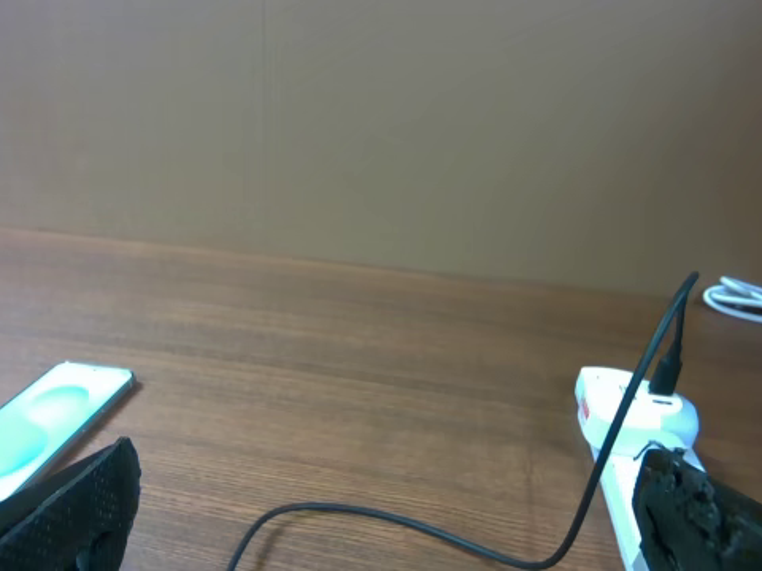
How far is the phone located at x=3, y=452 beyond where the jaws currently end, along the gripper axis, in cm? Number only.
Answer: 17.5
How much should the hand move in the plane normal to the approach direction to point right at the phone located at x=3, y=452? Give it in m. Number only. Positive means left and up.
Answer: [0.244, -0.160]
